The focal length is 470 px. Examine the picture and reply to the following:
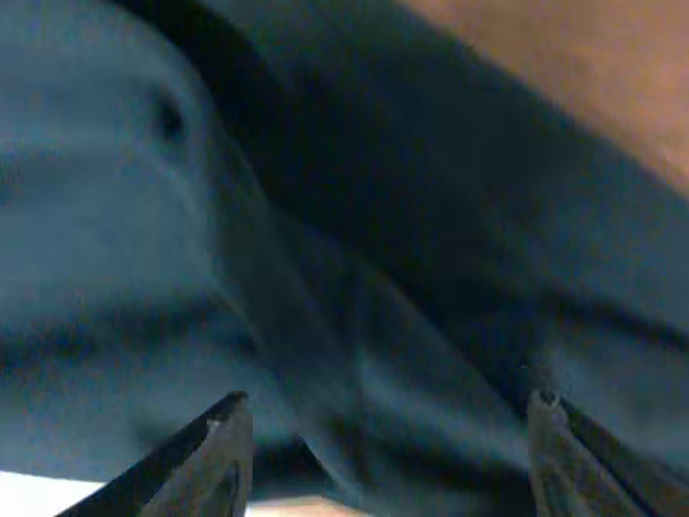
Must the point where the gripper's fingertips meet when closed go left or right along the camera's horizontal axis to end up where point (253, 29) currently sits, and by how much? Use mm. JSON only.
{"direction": "left", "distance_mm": 30}

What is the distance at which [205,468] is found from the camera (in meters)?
0.07

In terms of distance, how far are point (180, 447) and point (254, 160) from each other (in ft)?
0.24

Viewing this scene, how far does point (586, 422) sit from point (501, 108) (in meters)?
0.08

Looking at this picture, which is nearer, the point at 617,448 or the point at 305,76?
the point at 617,448

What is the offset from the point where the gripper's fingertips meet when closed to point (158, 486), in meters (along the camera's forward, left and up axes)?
(-0.033, 0.032, 0.005)

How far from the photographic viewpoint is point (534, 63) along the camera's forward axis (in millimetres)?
123

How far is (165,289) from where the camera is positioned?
12.3 cm

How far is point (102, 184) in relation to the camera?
11.4 cm

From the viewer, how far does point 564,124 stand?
5.02 inches

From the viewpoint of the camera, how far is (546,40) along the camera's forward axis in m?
0.12

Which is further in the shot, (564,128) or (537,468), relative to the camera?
(564,128)

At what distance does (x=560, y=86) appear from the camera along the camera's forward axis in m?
0.13

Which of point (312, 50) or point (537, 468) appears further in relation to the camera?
point (312, 50)

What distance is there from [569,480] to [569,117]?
0.10 m

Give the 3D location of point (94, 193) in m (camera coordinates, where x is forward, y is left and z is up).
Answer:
(0.115, 0.059, 0.015)

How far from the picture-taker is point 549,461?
0.262 ft

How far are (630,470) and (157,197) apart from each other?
0.359 ft

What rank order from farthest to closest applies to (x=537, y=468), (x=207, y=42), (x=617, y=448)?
(x=207, y=42), (x=537, y=468), (x=617, y=448)

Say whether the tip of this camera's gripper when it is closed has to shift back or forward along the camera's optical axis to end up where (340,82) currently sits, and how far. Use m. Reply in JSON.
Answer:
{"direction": "forward", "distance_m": 0.021}

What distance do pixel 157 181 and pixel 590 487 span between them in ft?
0.35

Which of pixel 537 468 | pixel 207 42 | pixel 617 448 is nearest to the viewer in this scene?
pixel 617 448

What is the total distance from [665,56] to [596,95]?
0.03 meters

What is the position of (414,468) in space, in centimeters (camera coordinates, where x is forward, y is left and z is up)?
(14.6, -2.2, -6.6)

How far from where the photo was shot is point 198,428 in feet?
0.26

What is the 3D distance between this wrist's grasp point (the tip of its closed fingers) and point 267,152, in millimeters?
72

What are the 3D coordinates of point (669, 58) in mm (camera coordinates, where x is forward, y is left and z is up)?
(128, -96, 59)
